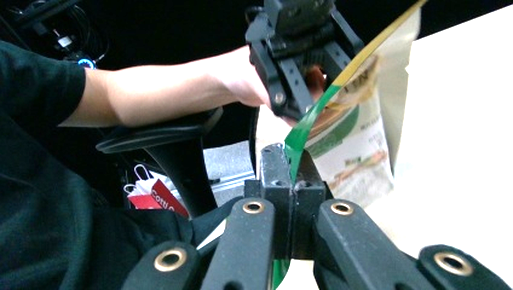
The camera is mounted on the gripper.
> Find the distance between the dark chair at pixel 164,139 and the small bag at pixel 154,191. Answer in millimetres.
Roughly 850 millimeters.
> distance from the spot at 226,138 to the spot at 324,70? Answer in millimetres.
Roughly 1097 millimeters.
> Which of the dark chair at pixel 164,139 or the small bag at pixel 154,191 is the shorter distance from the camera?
The dark chair.
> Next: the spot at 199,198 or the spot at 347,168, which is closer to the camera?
The spot at 347,168.
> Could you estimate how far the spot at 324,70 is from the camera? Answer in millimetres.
Roughly 204 millimeters.
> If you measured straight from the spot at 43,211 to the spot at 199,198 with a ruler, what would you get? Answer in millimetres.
Roughly 271 millimeters.
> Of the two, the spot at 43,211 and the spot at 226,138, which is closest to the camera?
The spot at 43,211.
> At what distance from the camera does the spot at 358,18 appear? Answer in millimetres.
Roughly 907 millimeters.
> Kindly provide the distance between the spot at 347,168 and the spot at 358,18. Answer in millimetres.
Roughly 923 millimeters.
